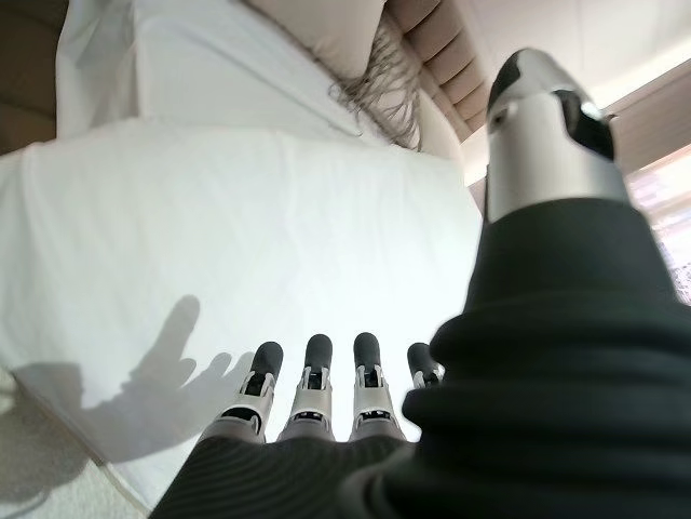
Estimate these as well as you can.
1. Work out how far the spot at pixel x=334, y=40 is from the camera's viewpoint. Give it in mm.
932 millimeters.
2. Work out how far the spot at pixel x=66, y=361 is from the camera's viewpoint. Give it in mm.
238 millimeters.
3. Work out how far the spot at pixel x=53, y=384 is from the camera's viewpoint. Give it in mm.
237 millimeters.
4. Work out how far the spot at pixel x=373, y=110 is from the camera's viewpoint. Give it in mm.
1103 millimeters.
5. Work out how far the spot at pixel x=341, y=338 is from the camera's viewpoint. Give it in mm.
357 millimeters.
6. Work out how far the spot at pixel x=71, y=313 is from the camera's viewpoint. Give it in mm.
243 millimeters.
